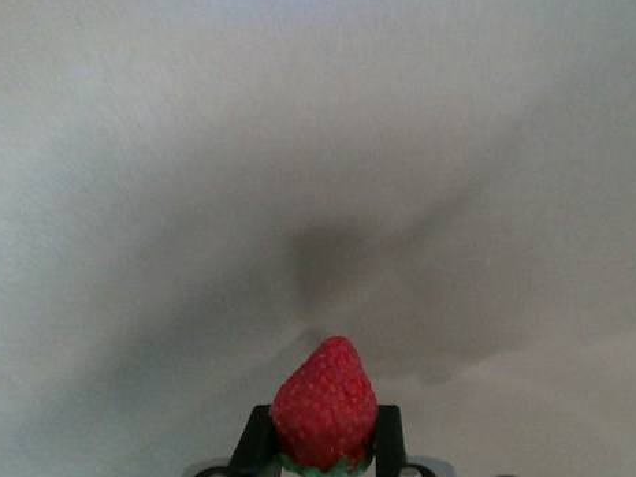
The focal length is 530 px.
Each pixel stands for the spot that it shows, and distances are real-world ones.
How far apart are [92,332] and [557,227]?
0.524ft

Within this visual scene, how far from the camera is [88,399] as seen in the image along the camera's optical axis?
0.663 ft

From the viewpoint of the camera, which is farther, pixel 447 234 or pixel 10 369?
pixel 10 369

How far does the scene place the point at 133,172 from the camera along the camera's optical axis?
16.5 cm

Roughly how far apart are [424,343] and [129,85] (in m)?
0.12

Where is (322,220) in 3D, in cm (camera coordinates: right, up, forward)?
(0.2, 0.6, 16.5)

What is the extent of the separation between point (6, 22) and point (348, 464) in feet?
0.49

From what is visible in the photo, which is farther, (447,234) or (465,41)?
(447,234)

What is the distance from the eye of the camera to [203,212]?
16.8 centimetres

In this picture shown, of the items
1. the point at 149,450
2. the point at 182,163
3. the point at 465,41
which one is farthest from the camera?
the point at 149,450

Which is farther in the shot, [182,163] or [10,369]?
[10,369]

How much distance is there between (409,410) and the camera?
191 millimetres

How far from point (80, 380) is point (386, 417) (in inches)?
4.63

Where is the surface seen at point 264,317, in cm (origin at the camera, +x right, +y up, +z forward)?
(-1.8, -2.7, 18.1)

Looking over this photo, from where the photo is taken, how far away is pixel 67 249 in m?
0.18

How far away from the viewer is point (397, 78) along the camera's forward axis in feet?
0.48

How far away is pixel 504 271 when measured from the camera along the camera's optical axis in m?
0.17

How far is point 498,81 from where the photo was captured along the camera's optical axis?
144 mm

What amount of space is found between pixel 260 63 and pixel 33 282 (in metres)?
0.11

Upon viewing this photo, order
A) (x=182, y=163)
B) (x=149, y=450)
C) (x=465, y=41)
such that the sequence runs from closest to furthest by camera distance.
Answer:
(x=465, y=41) → (x=182, y=163) → (x=149, y=450)

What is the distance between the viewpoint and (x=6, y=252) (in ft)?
0.59

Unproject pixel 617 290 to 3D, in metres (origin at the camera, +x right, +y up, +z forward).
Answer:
(0.098, -0.017, 0.164)

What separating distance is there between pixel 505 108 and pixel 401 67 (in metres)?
0.03
